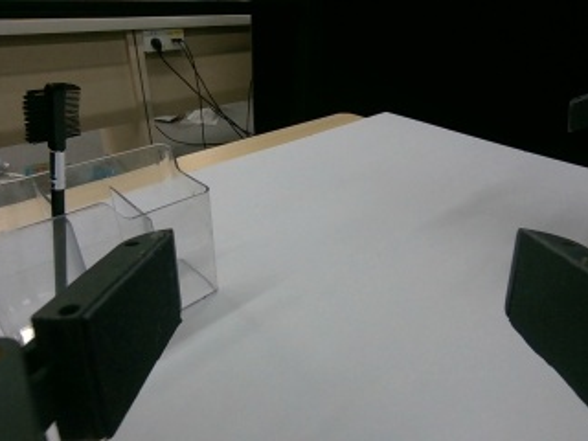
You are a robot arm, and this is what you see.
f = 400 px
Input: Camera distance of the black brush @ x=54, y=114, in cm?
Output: 17.8 centimetres
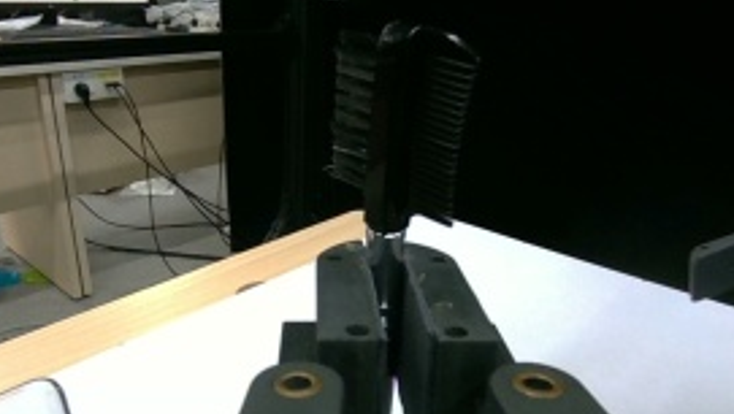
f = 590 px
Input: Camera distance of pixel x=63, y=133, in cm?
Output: 146.6 centimetres
